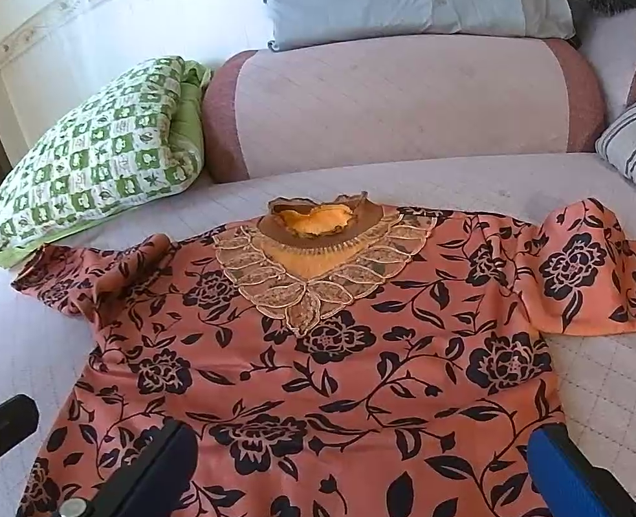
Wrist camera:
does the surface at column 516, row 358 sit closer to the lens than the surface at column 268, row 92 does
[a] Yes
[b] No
[a]

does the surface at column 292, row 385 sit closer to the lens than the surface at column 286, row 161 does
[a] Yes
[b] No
[a]

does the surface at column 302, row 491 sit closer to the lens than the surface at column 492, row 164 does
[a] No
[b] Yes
[b]

